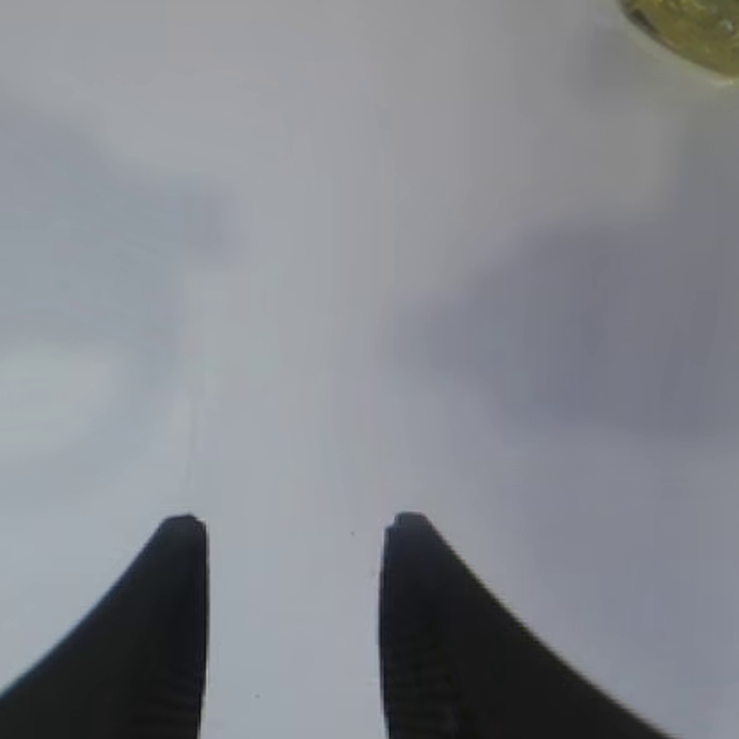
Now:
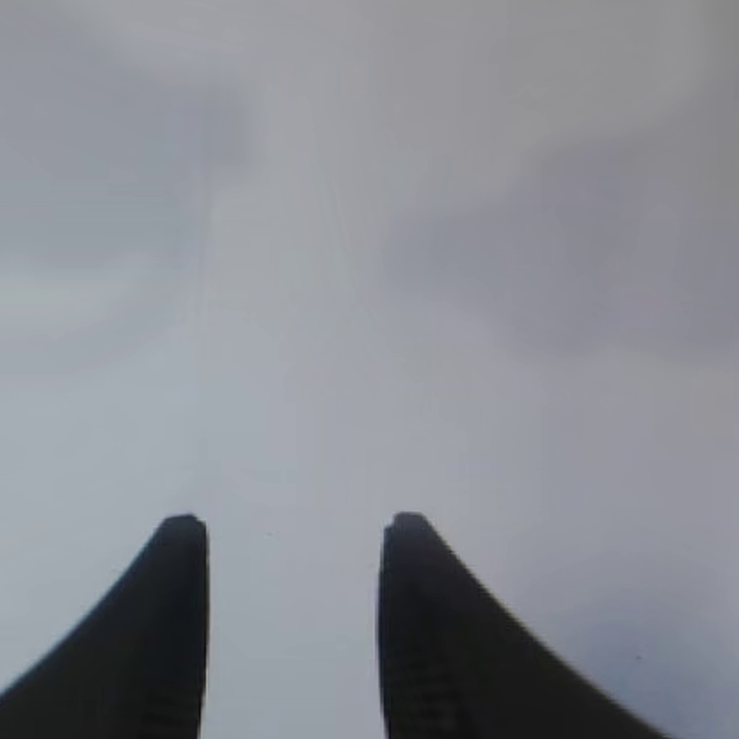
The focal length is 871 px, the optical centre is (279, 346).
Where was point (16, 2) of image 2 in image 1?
[27, 188]
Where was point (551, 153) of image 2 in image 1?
[517, 317]
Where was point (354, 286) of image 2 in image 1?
[337, 441]
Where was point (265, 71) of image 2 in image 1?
[252, 246]
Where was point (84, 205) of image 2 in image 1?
[83, 368]
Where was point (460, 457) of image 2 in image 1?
hidden
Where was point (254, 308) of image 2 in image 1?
[242, 462]
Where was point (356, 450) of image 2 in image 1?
[341, 601]
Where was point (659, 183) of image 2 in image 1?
[619, 344]
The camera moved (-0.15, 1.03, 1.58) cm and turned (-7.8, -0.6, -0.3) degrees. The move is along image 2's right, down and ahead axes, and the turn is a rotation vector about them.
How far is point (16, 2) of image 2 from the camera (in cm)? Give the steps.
Match in image 1: (27, 188)
Lens distortion: small
With the camera's turn undone = (27, 188) rotated by (7.8, 0.6, 0.3) degrees = (29, 61)
Parallax in y = 61 - 2 = 59 px
Pixels from centre = 61 - 346 = -285 px
Depth = (focal length * move down - pixels from centre * move ahead) / parallax = (871 * 1.03 - (-285) * 1.58) / 59 = (897.13 - (-450.3)) / 59 = 1347.43 / 59 = 22.8 cm
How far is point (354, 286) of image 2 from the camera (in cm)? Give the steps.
Match in image 1: (337, 441)
Lens distortion: small
With the camera's turn undone = (337, 441) rotated by (7.8, 0.6, 0.3) degrees = (346, 322)
Parallax in y = 322 - 286 = 36 px
Pixels from centre = 322 - 346 = -24 px
Depth = (focal length * move down - pixels from centre * move ahead) / parallax = (871 * 1.03 - (-24) * 1.58) / 36 = (897.13 - (-37.92)) / 36 = 935.05 / 36 = 26.0 cm
